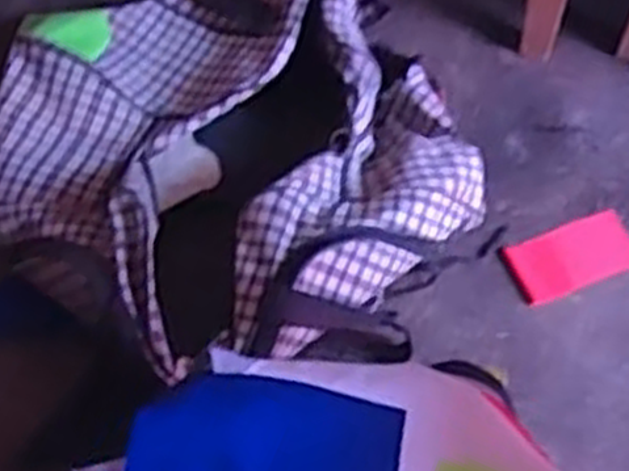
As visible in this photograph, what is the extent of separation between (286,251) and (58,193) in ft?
0.702

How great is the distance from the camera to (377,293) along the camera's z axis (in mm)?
945

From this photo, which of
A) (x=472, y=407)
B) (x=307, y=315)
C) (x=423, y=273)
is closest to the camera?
(x=472, y=407)

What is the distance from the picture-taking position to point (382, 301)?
3.142 ft

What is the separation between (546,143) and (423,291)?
0.705 feet

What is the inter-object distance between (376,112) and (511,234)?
0.174 m

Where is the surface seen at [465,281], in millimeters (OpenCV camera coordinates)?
(140, 43, 979)

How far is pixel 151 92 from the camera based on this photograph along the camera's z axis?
3.285 feet

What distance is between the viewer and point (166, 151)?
0.973m

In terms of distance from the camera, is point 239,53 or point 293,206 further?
point 239,53

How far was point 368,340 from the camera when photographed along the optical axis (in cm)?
91.7

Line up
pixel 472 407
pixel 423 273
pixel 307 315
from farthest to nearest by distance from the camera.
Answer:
pixel 423 273 > pixel 307 315 > pixel 472 407

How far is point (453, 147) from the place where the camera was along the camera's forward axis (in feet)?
3.199

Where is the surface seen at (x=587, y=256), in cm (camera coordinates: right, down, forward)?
(25.5, 2.0, 99.3)

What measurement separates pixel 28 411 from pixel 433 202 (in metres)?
0.402

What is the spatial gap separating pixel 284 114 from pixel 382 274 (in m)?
0.194

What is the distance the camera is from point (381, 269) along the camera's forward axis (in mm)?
920

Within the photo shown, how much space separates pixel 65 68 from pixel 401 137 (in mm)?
327

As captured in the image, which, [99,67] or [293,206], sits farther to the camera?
[99,67]

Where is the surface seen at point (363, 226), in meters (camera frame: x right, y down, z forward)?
(0.042, -0.008, 0.906)

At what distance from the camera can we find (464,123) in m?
1.059

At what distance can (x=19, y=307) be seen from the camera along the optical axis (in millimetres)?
937

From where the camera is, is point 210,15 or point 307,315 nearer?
point 307,315
